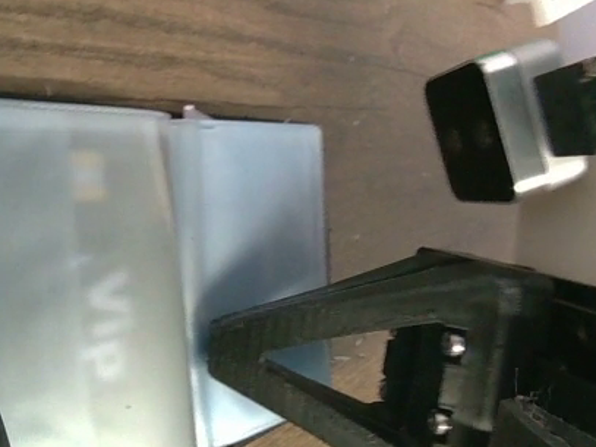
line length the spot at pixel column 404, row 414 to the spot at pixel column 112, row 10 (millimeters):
137
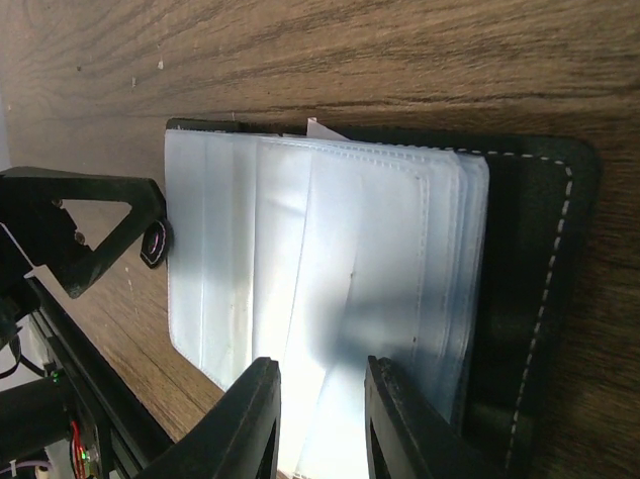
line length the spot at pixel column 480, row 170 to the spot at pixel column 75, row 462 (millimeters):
460
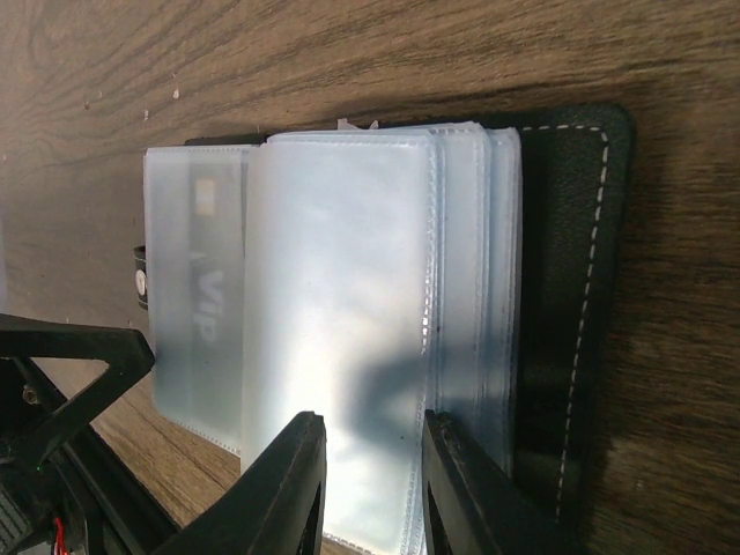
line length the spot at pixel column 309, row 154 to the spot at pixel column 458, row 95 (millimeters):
33
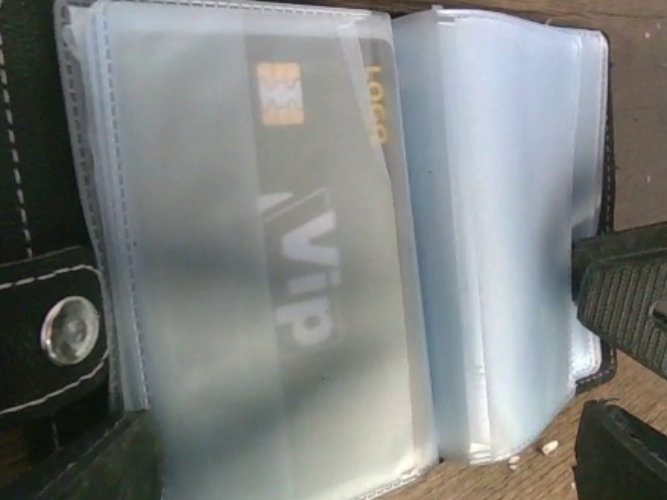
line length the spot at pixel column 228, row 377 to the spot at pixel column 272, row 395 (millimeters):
9
